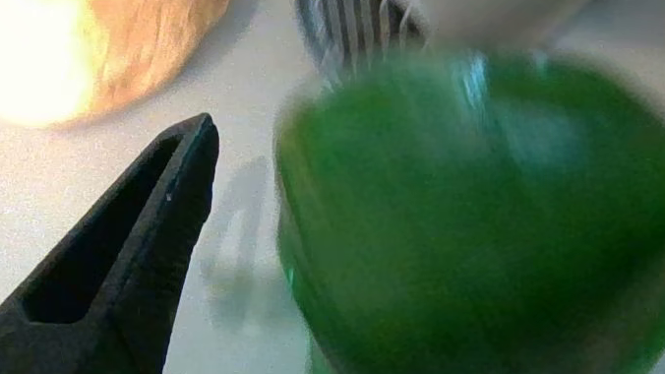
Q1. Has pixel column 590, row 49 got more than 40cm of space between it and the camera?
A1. no

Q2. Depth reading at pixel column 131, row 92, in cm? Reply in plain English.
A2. The depth is 21.6cm.

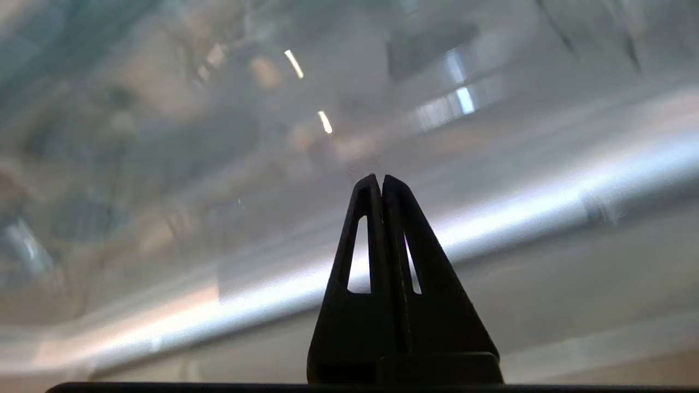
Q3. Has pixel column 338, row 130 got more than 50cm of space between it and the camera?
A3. no

